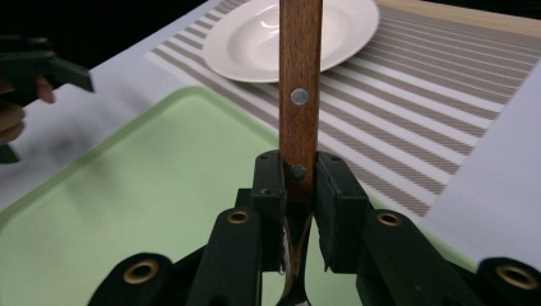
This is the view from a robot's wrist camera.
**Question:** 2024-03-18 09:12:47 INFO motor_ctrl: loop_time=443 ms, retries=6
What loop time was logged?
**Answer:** The logged loop time was 443 ms.

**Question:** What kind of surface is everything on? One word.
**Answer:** Table

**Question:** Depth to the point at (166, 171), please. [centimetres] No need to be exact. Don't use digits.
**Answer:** twenty-eight centimetres

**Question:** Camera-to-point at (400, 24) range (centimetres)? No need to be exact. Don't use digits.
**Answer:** thirty-five centimetres

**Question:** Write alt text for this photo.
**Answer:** A black gripper holds a utensil by its wooden handle above a green tray, near a striped placemat.

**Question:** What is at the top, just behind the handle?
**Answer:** It is a white, round dish with a wide rim.

